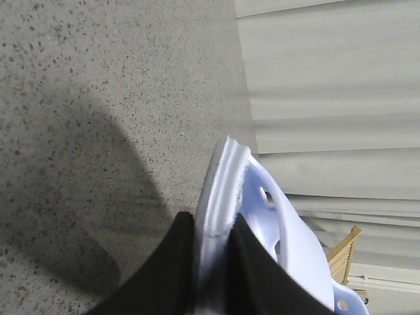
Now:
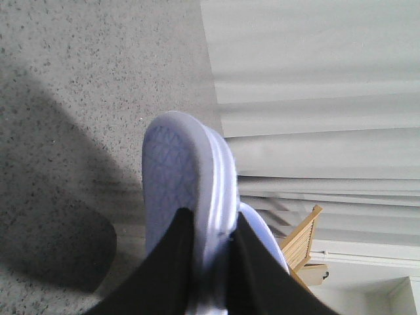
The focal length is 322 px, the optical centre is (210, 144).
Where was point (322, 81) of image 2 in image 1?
[361, 98]
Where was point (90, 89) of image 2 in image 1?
[140, 105]
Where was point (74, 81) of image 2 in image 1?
[127, 97]
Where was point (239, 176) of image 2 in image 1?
hidden
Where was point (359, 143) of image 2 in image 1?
[402, 161]
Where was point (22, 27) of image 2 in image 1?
[87, 50]
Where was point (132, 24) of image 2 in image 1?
[177, 45]
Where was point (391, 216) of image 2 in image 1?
out of view
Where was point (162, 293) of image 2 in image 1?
on the gripper
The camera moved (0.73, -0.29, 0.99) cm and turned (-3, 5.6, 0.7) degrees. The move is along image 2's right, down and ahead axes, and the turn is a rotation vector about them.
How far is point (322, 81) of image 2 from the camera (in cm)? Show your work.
Same point in image 1: (361, 98)
Lens distortion: small
With the camera's turn undone = (361, 98) rotated by (3, -5.6, -0.7) degrees = (325, 81)
Shift in x = 325 - 322 = 3 px, too small to triangulate
Estimated depth: about 66.0 cm
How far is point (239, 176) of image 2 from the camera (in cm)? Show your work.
Same point in image 1: hidden, so can't triangulate
Estimated depth: about 105.6 cm
